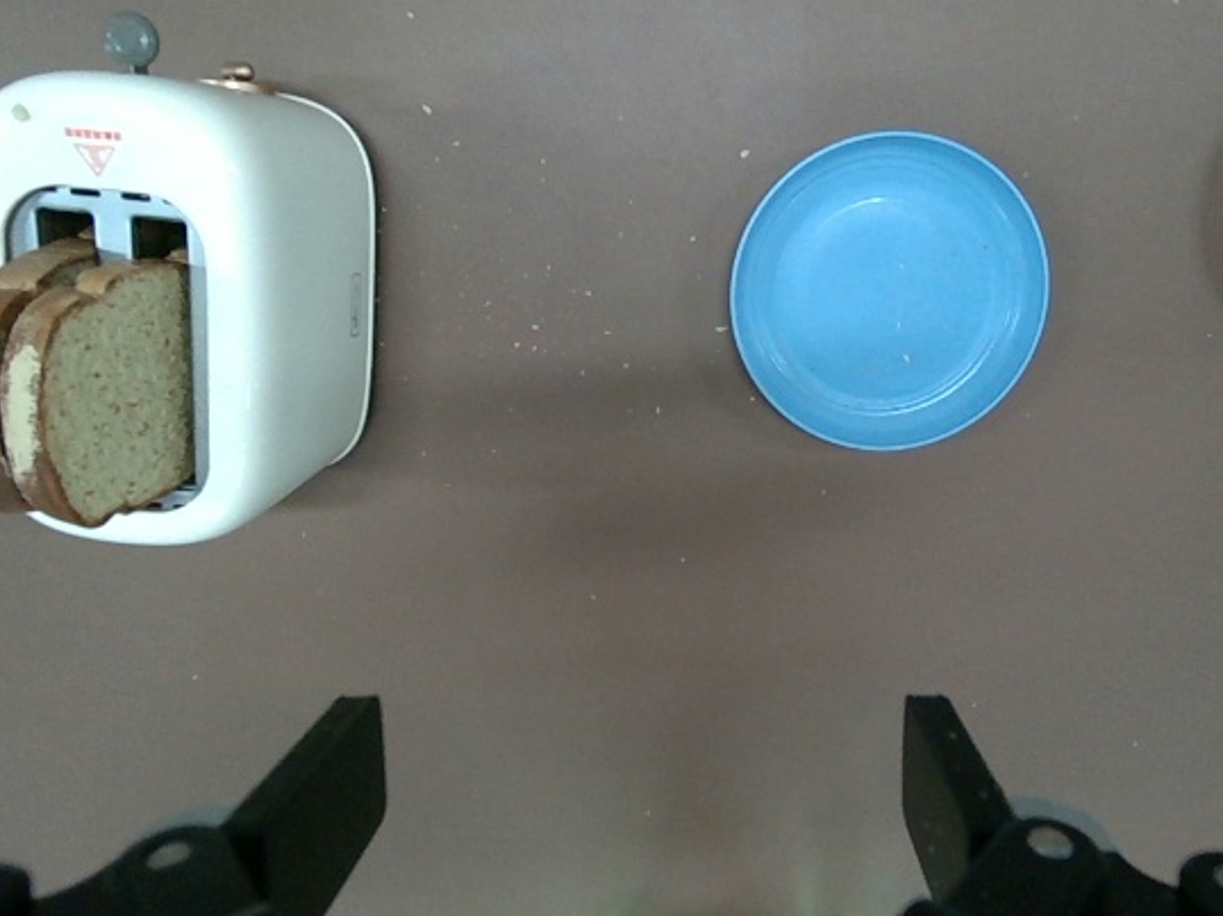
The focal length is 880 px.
the bread slice at (96, 410) how wide roughly 8.4 centimeters
What does the blue plate at (889, 278) measure across? roughly 19.7 centimeters
